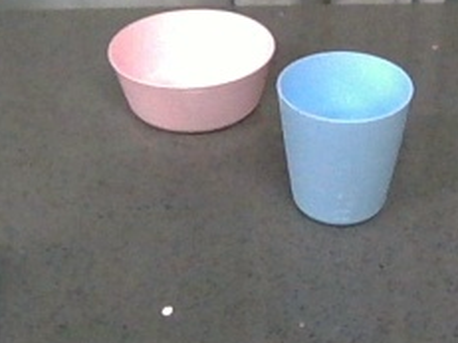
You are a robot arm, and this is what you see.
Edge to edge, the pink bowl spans 11.2 cm.
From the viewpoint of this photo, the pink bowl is 63.0 cm away.
